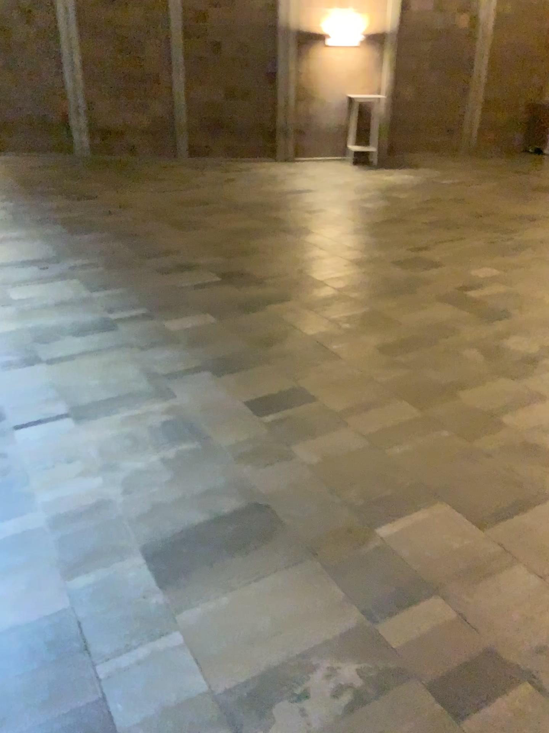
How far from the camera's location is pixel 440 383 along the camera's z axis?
3.79 m

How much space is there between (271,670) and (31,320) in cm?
343

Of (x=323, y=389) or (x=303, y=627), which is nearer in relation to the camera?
(x=303, y=627)

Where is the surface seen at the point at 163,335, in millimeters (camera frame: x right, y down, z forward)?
(-798, -170, 4410)

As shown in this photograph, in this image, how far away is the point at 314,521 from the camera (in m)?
2.65

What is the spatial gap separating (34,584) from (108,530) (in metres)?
0.37

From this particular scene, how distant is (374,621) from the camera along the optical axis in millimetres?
2174

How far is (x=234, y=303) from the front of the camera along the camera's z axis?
4969mm

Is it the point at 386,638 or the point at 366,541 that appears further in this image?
the point at 366,541

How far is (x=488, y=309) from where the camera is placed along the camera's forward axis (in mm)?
4922

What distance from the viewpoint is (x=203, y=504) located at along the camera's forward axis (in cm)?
275

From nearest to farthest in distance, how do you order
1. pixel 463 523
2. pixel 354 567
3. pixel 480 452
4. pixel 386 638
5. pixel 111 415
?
1. pixel 386 638
2. pixel 354 567
3. pixel 463 523
4. pixel 480 452
5. pixel 111 415

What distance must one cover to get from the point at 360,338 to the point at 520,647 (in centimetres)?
260

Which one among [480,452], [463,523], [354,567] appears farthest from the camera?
[480,452]

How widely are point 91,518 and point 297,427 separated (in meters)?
1.19

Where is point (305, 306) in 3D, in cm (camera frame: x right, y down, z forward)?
(26, -42, 495)

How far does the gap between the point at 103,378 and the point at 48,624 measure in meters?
1.88

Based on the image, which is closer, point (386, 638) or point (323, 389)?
point (386, 638)

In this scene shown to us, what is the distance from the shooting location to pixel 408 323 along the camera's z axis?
4.65 metres

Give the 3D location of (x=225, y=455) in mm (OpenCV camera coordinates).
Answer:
(-241, 492, 3100)

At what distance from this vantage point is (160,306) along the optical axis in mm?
4898

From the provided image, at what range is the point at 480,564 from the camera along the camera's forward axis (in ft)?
7.95

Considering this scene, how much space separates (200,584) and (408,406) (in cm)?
172
